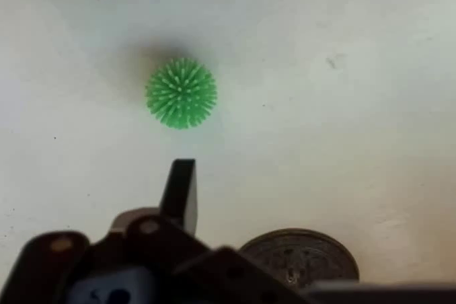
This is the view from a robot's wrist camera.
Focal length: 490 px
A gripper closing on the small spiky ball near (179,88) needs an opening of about 3.7 cm.
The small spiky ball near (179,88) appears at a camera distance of 25.6 cm.
